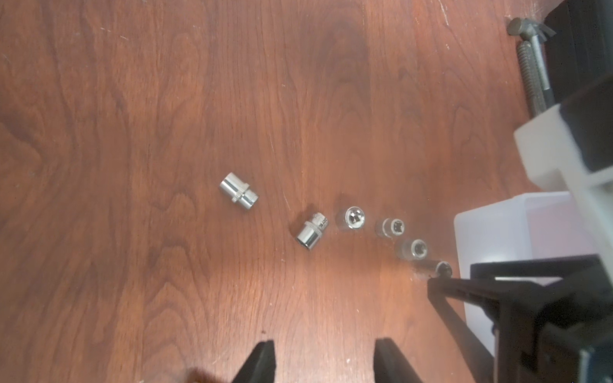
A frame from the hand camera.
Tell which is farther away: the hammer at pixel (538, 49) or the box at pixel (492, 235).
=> hammer
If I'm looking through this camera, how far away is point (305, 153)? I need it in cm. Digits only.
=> 21.9
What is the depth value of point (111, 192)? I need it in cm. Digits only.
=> 17.9
